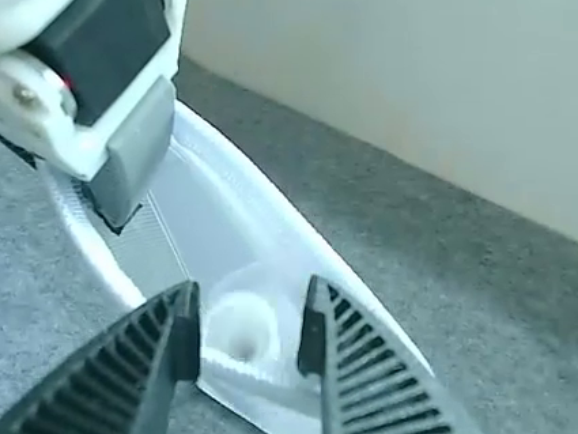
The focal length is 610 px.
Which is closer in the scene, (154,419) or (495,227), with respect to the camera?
(154,419)

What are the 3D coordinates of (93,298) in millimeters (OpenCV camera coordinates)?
(-116, 48, 360)

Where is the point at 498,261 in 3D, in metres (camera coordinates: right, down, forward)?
(0.136, 0.029, 0.414)

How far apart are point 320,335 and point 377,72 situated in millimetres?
409

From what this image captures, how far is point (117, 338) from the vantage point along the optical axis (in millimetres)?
106

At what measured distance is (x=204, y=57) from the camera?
624 millimetres

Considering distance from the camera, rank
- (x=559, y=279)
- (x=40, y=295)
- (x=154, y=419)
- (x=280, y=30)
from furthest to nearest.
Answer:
(x=280, y=30), (x=559, y=279), (x=40, y=295), (x=154, y=419)

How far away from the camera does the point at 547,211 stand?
45.6 centimetres

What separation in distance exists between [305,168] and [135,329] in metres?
0.379

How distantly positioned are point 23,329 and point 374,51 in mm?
328

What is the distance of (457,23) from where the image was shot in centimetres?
43.6

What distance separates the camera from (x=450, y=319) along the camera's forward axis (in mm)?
373

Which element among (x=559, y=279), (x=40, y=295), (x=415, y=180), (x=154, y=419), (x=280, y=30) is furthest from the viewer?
(x=280, y=30)

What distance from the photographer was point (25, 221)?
408 millimetres

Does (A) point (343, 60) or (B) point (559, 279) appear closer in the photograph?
(B) point (559, 279)

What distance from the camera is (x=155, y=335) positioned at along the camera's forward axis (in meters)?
0.112

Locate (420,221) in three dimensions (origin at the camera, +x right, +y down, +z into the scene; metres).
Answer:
(0.093, 0.003, 0.441)

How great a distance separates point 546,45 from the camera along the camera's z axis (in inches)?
15.94

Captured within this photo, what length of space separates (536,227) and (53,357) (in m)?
0.329

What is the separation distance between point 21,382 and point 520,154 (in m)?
0.357

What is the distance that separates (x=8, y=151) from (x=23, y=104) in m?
0.357

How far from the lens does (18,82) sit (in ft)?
0.470
